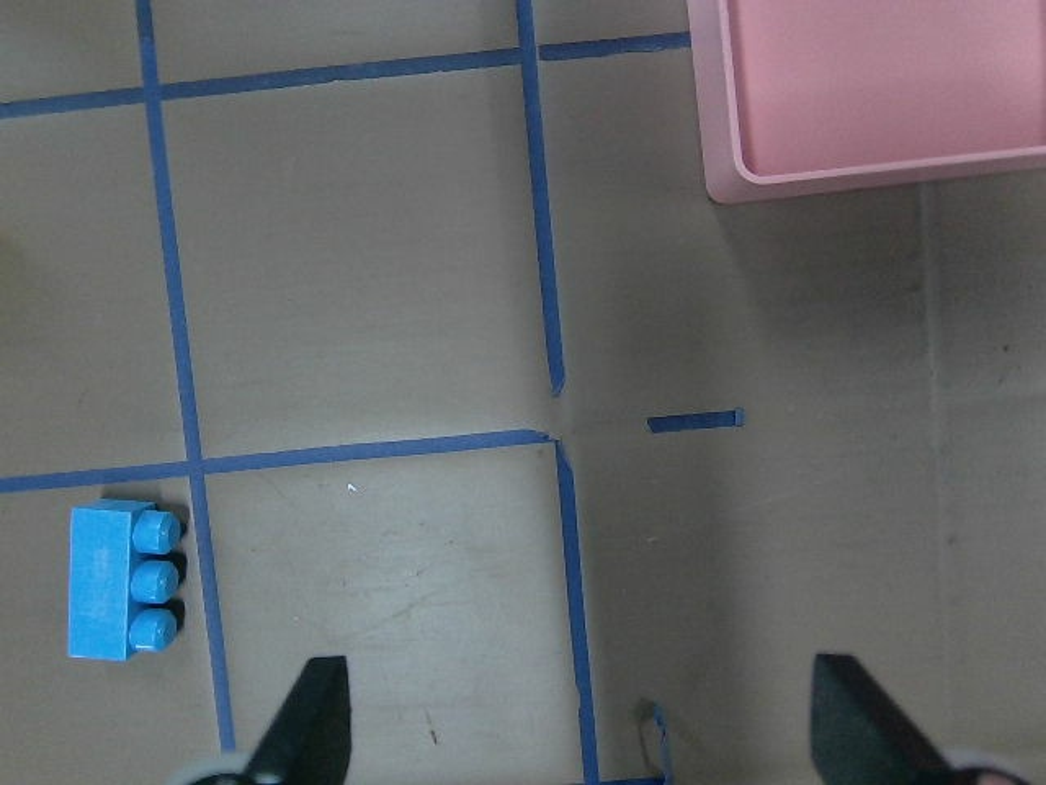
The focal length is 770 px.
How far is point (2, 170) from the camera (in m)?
0.488
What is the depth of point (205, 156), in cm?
48.6
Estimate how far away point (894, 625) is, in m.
0.510
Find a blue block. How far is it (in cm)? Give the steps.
Position in the image: (118, 584)
Edge pixels: (122, 660), (126, 501)
Size in pixels = √((126 − 122)² + (660 − 501)²) = 159 px
Actual size ≈ 10.0 cm
Distance from the camera = focal length × actual size ÷ size in pixels = 770 × 10.0 ÷ 159 = 48.4 cm
